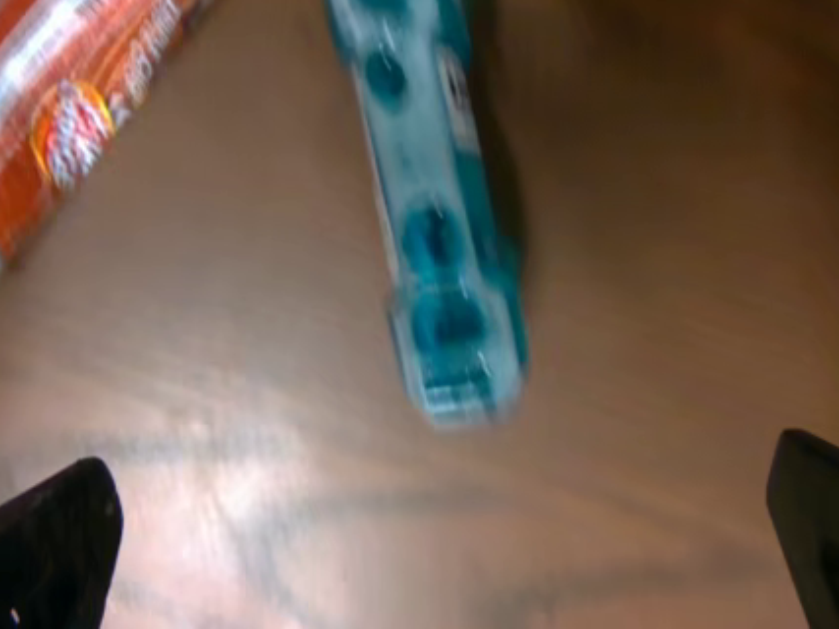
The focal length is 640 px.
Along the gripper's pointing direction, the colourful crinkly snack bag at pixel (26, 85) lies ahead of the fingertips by 13.0 cm.
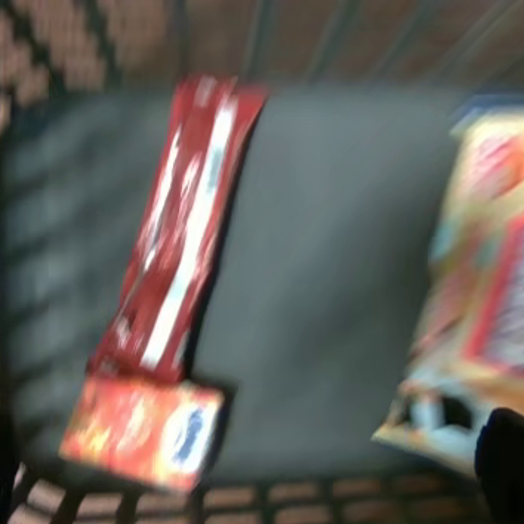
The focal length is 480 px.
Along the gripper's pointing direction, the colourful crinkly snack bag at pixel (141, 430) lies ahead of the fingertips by 11.9 cm.
